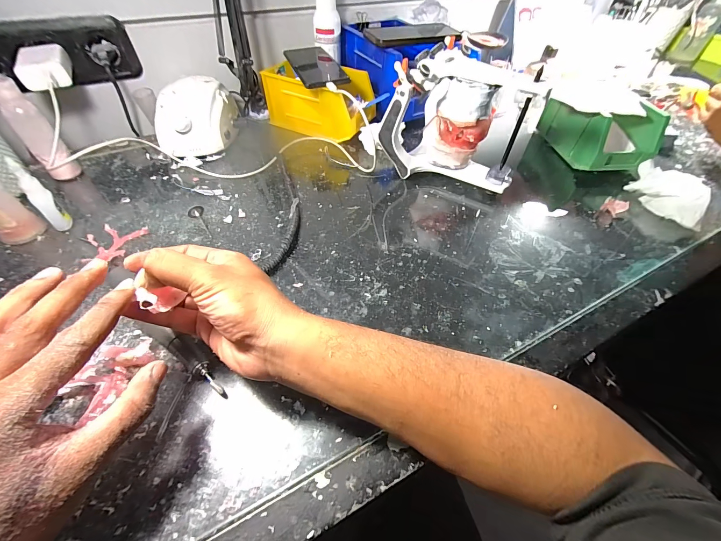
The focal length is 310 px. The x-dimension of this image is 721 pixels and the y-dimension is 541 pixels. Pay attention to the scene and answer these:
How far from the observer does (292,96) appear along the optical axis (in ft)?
1.683

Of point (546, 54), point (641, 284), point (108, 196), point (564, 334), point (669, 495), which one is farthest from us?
point (546, 54)

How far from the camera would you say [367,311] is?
1.070ft

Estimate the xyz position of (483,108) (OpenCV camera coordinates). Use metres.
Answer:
(0.154, -0.203, 0.392)

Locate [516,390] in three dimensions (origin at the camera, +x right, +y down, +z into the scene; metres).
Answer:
(0.101, 0.078, 0.202)

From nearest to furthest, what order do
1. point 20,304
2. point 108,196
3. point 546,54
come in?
point 20,304, point 108,196, point 546,54

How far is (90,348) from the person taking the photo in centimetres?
18.5

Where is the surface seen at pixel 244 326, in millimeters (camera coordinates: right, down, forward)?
(-74, 36, 202)

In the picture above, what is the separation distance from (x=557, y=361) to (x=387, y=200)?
0.279m

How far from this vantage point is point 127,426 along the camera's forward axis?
0.184 metres

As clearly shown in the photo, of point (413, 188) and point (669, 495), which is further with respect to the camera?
point (413, 188)

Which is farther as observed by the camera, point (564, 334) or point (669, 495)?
point (564, 334)

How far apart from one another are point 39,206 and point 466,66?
20.72 inches

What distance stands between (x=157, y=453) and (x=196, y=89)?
19.03 inches

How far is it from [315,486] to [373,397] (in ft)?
0.284

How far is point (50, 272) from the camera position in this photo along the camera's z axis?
211 mm

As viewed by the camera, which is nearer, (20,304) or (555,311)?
(20,304)

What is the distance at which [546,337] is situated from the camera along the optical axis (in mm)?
313

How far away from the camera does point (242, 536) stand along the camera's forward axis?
209mm

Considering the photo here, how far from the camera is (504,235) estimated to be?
403 mm

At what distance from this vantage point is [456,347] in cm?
30.0

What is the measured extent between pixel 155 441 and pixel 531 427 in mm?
270

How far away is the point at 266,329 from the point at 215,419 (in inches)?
4.26
